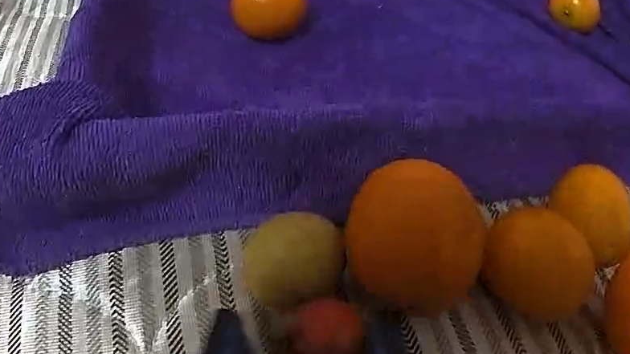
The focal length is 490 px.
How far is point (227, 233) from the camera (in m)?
0.147
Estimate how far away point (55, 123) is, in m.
0.113
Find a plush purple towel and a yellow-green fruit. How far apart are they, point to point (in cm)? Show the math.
Plush purple towel: at (165, 125), depth ≈ 12.0 cm
Yellow-green fruit: at (295, 259), depth ≈ 11.9 cm
Offset in the image plane ≈ 4.6 cm
Depth offset = 12.0 - 11.9 = 0.1 cm
Total distance = √(offset in the image plane² + depth offset²) = √(4.6² + 0.1²) = 4.6 cm
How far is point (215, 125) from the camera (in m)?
0.122
